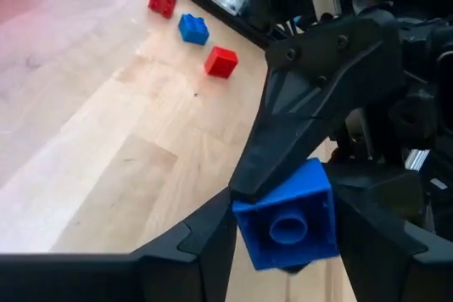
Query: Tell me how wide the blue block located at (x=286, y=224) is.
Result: 1.3 inches
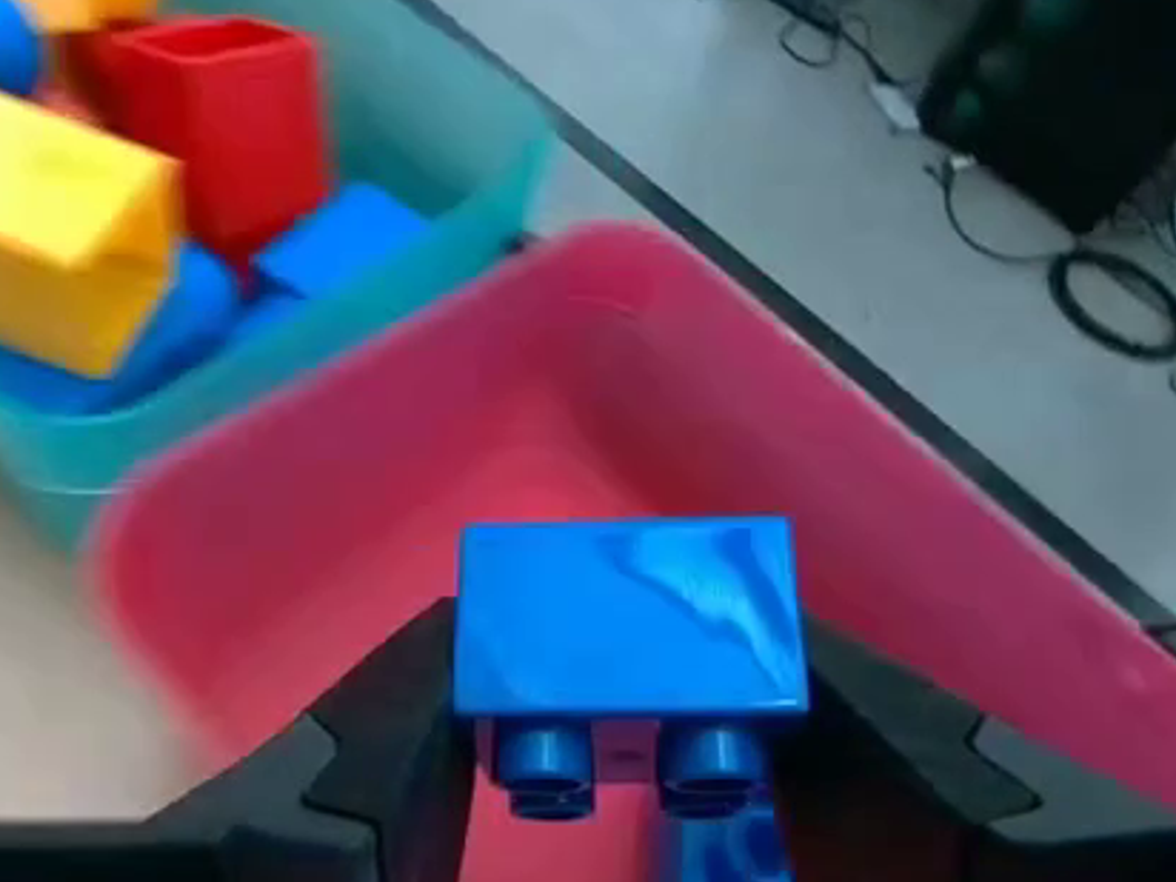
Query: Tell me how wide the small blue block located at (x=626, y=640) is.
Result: 1.2 inches
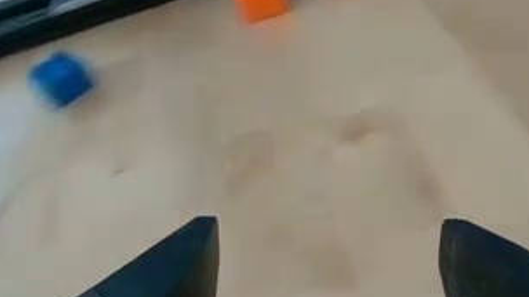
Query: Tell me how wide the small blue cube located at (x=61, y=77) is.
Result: 1.3 inches
